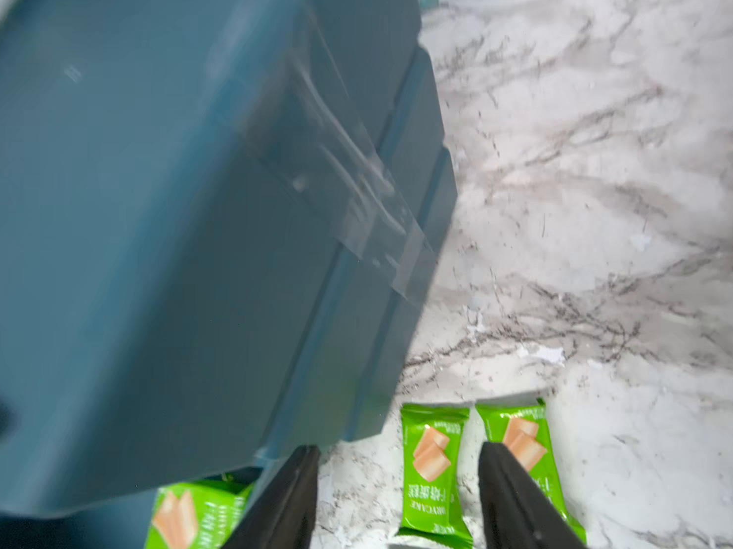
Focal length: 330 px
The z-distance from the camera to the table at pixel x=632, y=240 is 9.5 inches.
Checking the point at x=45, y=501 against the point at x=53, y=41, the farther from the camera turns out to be the point at x=53, y=41.
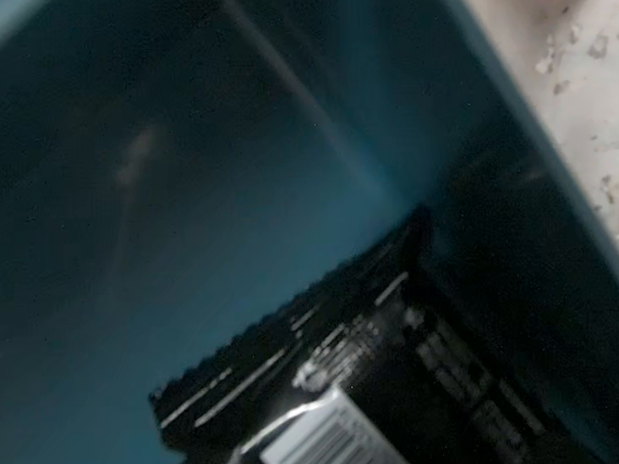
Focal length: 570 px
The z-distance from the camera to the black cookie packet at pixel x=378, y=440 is 3.7 inches.
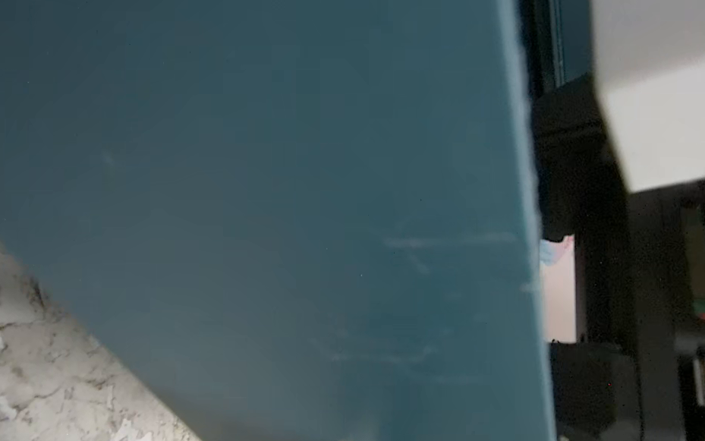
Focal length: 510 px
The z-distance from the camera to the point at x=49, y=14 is 1.8 inches.
